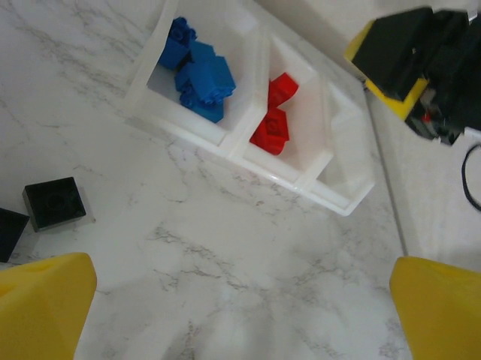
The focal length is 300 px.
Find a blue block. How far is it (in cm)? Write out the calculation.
Location: (213, 82)
Edge pixels: (205, 61), (219, 102)
Size in pixels = √((219 − 205)² + (102 − 61)²) = 43 px
Real size ≈ 4.5 cm
Depth = focal length × real size ÷ size in pixels = 300 × 4.5 ÷ 43 = 31.4 cm
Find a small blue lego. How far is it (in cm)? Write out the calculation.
Location: (181, 34)
Edge pixels: (170, 69), (186, 23)
Size in pixels = √((186 − 170)² + (69 − 23)²) = 49 px
Real size ≈ 5.5 cm
Depth = focal length × real size ÷ size in pixels = 300 × 5.5 ÷ 49 = 33.7 cm
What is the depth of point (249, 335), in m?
0.31
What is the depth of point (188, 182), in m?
0.32
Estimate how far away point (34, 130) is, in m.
0.24
